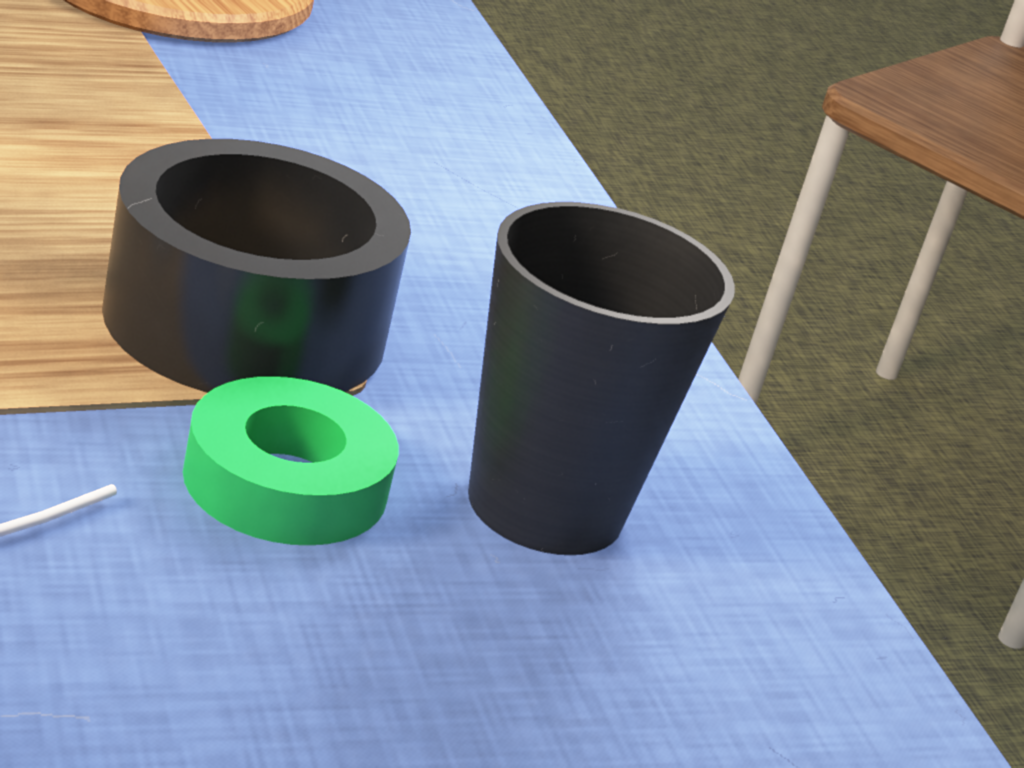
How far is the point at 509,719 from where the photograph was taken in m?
0.550

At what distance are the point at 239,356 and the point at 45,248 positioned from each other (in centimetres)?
11.0

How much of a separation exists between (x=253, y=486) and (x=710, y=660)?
0.147 metres

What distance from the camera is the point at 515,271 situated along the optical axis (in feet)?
1.898

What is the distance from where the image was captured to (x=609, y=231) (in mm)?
631

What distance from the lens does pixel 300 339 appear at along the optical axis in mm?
646

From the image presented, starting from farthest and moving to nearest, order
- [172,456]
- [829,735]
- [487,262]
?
[487,262]
[172,456]
[829,735]

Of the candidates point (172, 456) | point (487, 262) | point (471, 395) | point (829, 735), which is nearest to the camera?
point (829, 735)

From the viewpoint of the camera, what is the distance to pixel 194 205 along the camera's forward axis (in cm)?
70.3

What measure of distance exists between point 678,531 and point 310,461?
0.124 meters

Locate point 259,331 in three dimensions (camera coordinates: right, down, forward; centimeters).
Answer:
(-8.2, -1.7, 64.1)

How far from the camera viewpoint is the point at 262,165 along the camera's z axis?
706mm

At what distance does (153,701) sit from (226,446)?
3.95 inches

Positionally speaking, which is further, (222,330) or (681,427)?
(681,427)

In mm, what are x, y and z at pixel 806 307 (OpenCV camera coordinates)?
(395, -103, 2632)

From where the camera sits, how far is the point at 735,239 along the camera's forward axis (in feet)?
9.076

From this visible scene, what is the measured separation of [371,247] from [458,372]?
0.067 m

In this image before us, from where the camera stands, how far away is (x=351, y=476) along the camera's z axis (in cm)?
60.0

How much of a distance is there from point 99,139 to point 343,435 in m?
0.237

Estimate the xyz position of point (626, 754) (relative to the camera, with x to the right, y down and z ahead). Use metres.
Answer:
(0.032, 0.103, 0.548)

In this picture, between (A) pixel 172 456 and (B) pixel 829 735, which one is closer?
(B) pixel 829 735

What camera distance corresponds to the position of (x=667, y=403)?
597 millimetres

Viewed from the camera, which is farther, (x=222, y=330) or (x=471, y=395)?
(x=471, y=395)
